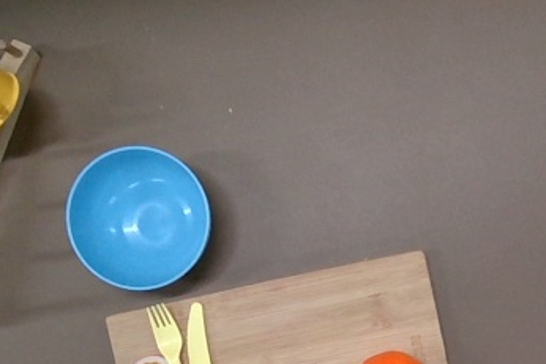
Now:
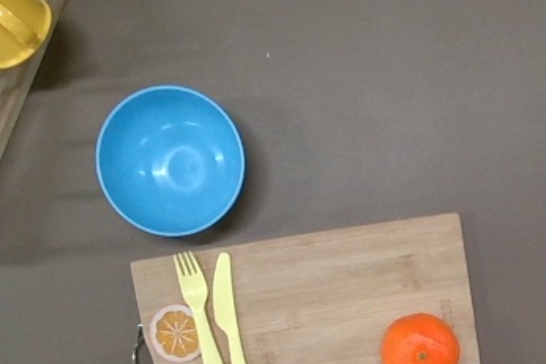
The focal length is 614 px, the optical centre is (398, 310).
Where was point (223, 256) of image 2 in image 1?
[195, 306]
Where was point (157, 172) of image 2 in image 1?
[127, 229]
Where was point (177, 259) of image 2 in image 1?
[150, 311]
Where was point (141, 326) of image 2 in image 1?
out of view
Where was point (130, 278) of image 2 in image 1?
[106, 332]
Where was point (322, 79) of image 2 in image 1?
[283, 130]
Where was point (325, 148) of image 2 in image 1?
[290, 196]
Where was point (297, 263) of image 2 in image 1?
[268, 309]
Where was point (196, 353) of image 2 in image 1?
out of view
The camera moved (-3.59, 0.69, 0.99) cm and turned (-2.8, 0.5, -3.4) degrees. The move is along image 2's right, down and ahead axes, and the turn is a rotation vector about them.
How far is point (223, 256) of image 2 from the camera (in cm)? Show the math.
In image 1: (195, 306)
Lens distortion: small
Corrected for the turn = (195, 306) rotated by (2.8, -0.5, 3.4) degrees = (190, 264)
Shift in x = 190 - 223 = -33 px
Pixels from centre = 190 - 398 = -208 px
Depth = (focal length × move right - pixels from centre × move ahead) / shift = (614 × (-3.59) - (-208) × 0.99) / (-33) = (-2204.26 - (-205.92)) / (-33) = -1998.34 / (-33) = 60.6 cm
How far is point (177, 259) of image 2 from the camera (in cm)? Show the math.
In image 1: (150, 311)
Lens distortion: small
Corrected for the turn = (150, 311) rotated by (2.8, -0.5, 3.4) degrees = (145, 266)
Shift in x = 145 - 177 = -32 px
Pixels from centre = 145 - 398 = -253 px
Depth = (focal length × move right - pixels from centre × move ahead) / shift = (614 × (-3.59) - (-253) × 0.99) / (-32) = (-2204.26 - (-250.47)) / (-32) = -1953.79 / (-32) = 61.1 cm
